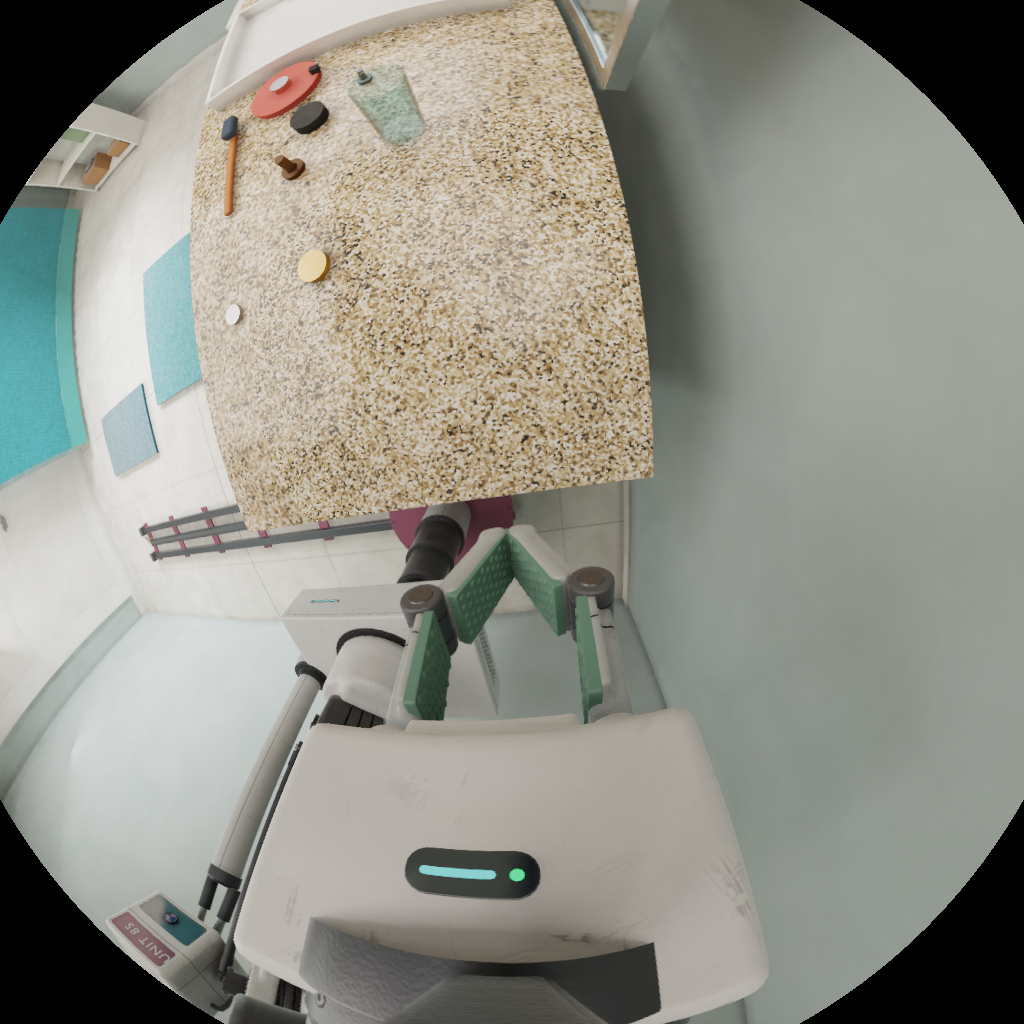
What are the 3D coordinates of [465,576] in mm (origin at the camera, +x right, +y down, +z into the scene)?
(-17, 23, 126)

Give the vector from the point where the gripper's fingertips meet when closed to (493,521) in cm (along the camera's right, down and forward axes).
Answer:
(-6.7, 1.4, 113.2)

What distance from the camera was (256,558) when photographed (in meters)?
1.697

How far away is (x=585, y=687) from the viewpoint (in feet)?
0.267

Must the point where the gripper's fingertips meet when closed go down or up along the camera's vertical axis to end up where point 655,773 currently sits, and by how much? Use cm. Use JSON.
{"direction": "down", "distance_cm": 1.9}

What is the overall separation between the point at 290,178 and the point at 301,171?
2.1 centimetres

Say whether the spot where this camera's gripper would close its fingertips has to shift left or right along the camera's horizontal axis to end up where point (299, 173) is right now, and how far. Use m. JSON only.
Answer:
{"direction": "left", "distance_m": 0.341}

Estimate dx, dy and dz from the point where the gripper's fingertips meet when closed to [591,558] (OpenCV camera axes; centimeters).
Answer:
(38.0, 20.1, 149.6)

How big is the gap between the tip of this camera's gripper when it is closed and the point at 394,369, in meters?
0.413

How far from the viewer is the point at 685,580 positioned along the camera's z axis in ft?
3.060

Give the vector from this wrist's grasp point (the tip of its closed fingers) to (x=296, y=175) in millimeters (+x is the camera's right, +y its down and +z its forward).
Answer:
(-345, -561, 146)

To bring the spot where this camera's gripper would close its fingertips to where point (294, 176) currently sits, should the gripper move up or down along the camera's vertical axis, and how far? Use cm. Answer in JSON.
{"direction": "up", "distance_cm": 55.9}

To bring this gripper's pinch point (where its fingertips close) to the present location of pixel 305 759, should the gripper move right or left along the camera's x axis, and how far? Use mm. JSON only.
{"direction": "left", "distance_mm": 39}

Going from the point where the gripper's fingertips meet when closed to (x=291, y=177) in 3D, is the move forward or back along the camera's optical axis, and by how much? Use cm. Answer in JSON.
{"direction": "forward", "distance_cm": 14.5}

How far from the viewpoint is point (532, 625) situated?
5.498 ft

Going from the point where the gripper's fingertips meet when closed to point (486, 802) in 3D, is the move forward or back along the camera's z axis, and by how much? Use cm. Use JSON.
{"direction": "back", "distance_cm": 11.6}

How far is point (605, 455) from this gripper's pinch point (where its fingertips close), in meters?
0.395

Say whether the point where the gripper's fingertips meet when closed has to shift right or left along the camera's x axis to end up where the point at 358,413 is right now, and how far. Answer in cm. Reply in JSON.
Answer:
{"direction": "left", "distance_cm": 23.1}
